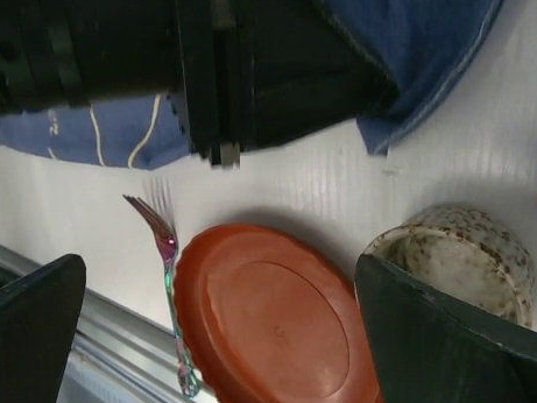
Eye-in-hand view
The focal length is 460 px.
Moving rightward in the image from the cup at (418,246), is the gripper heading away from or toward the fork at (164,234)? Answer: Away from.
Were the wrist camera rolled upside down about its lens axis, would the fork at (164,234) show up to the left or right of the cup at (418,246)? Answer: Right.
